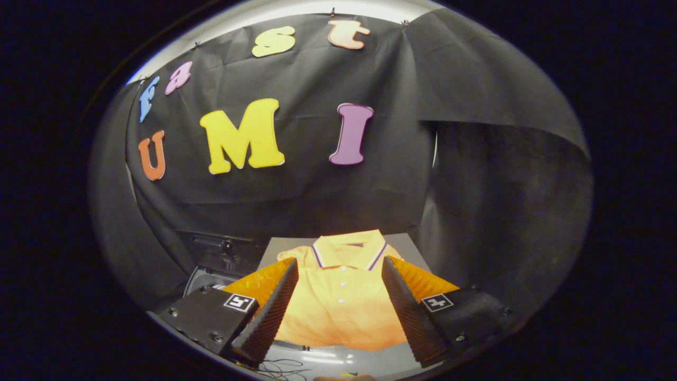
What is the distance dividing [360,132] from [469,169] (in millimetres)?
437

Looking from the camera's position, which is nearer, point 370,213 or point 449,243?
point 449,243

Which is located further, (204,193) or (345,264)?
(204,193)

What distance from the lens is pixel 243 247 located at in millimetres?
377

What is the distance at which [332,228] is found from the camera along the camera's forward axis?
787 millimetres

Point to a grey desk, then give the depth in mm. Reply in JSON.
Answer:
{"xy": [405, 246], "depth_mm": 357}

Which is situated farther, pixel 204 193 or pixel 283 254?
pixel 204 193

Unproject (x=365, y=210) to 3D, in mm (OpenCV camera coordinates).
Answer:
(101, 94, 762)

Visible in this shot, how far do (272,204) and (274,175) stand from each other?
0.15m

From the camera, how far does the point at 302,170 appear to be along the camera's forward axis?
65.8 cm

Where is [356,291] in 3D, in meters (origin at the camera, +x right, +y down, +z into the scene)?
(0.022, 0.184, 0.231)

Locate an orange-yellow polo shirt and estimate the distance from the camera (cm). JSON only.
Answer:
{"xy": [341, 301], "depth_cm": 21.6}

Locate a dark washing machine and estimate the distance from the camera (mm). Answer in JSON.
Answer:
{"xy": [217, 254], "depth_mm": 377}

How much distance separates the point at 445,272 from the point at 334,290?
0.58 meters

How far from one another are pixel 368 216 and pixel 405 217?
0.17 m

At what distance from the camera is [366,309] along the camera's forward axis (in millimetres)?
199

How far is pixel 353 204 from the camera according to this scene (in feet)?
2.46

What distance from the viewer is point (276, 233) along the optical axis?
2.478 ft

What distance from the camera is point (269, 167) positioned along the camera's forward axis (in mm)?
629

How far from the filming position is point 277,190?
2.217ft
